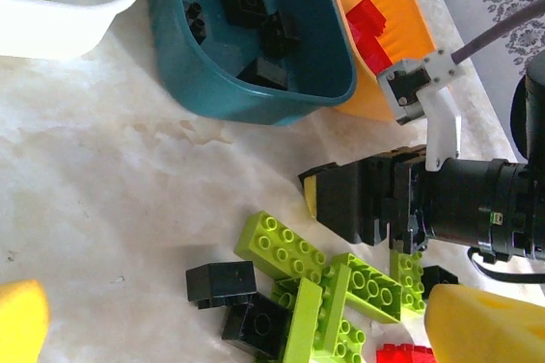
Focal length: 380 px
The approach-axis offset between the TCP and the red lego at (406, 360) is 0.12 metres.
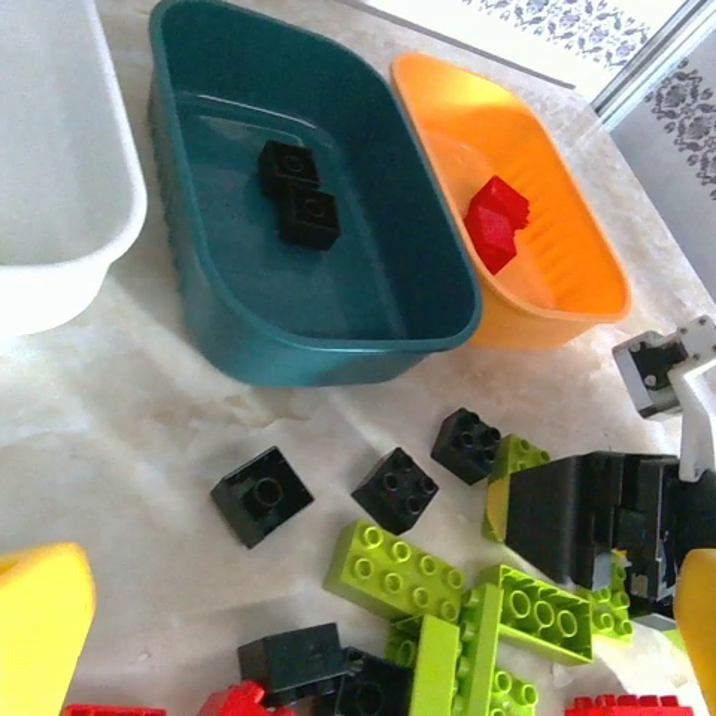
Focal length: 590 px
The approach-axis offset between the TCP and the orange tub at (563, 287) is 0.39 metres.
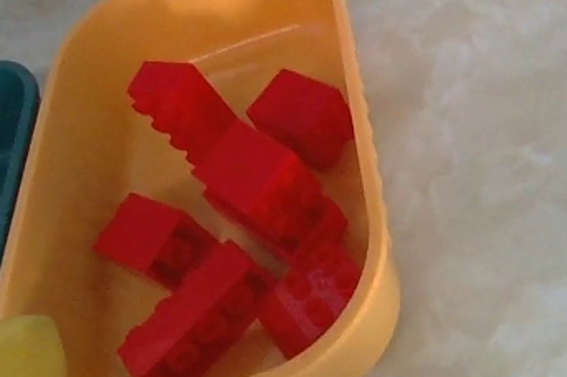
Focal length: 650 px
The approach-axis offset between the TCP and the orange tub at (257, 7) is 0.30 metres.
